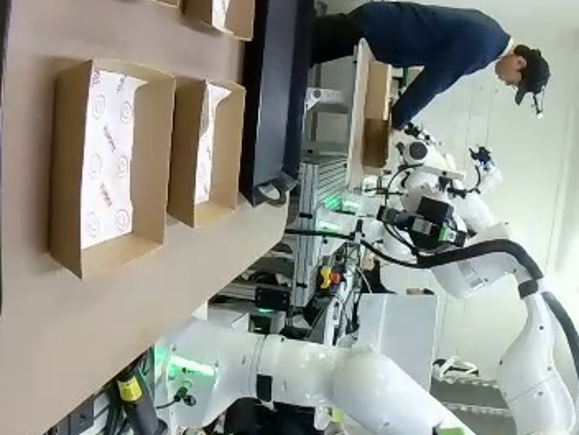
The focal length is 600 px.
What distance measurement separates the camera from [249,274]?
2725 mm

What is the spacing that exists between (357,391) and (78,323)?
570 millimetres

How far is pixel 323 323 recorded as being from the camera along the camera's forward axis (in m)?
2.588

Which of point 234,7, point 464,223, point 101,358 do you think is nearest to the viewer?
point 101,358

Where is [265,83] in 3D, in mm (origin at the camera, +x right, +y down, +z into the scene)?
(-31, -179, 784)

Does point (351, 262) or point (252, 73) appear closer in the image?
point (252, 73)

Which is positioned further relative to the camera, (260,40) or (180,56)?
(260,40)

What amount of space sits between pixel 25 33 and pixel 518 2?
468.4cm

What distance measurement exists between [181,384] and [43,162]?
662 millimetres

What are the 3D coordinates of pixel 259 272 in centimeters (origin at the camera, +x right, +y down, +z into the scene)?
(-13.9, 25.2, 272.2)

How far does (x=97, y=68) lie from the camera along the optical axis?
39.0 cm

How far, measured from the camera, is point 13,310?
354 millimetres

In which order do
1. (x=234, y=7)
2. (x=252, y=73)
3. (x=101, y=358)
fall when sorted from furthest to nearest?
(x=252, y=73)
(x=234, y=7)
(x=101, y=358)

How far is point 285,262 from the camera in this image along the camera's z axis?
8.903ft

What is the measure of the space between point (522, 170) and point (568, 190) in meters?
0.409

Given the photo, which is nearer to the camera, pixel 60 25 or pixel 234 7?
pixel 60 25

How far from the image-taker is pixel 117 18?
451 millimetres

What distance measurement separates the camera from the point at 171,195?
1.884 ft

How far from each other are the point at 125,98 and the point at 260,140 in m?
0.345

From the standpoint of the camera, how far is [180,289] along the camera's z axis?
0.651 m

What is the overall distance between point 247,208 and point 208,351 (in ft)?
0.839

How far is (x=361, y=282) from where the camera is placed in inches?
109.41

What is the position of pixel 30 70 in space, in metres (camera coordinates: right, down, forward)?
(-0.164, -0.095, 0.349)
